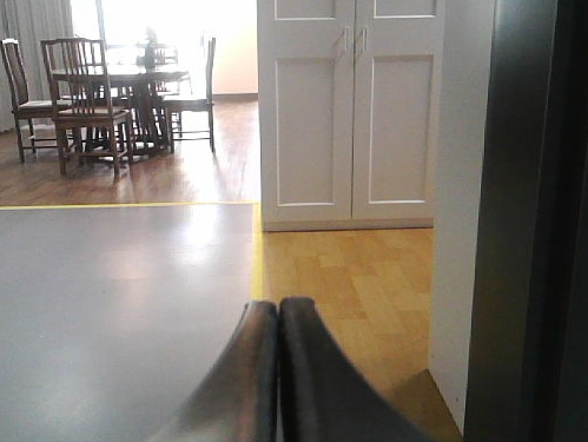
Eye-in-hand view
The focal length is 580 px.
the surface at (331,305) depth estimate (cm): 208
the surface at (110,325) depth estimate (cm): 196
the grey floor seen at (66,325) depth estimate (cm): 197
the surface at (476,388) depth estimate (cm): 125
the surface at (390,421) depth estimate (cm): 8
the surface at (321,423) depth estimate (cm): 7
